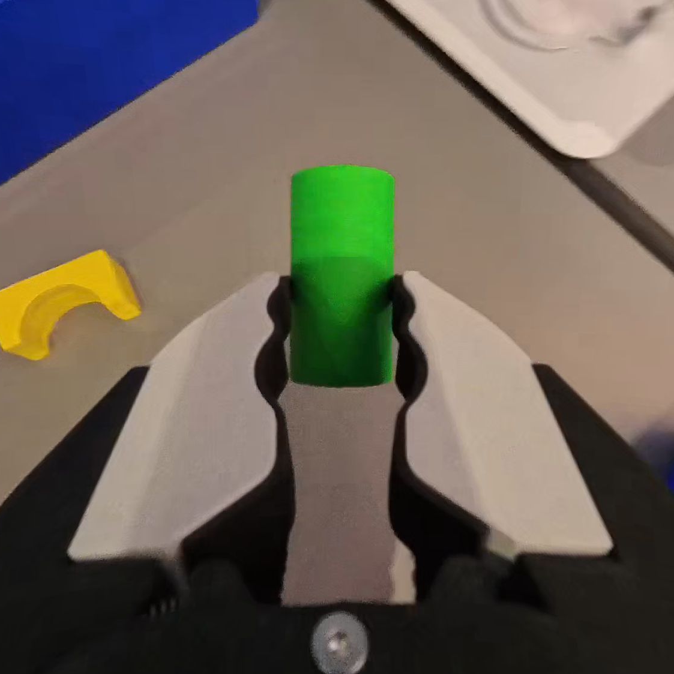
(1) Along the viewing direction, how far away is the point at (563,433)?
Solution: 3.2 inches
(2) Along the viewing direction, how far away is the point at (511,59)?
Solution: 12.7 inches
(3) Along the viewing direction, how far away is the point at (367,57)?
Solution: 12.6 inches
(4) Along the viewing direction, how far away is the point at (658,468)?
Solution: 10.8 inches
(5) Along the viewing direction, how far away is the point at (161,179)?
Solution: 11.6 inches
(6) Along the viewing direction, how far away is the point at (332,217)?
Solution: 5.1 inches
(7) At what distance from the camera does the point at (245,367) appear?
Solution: 3.7 inches
